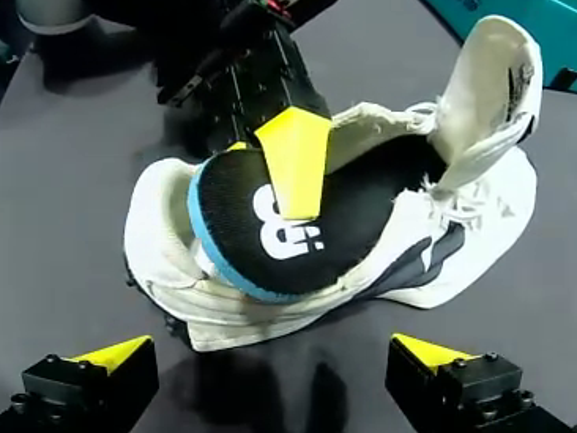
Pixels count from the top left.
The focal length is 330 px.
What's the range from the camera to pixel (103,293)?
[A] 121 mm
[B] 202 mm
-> [B]
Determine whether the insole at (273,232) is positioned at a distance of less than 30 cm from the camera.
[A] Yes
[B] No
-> [A]
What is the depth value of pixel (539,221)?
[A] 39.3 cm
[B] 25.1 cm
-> [B]
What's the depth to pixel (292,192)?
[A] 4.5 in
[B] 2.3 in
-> [A]
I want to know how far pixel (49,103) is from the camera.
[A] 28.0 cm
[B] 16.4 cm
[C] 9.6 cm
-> [A]
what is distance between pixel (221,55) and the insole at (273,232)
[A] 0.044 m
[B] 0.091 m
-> [B]
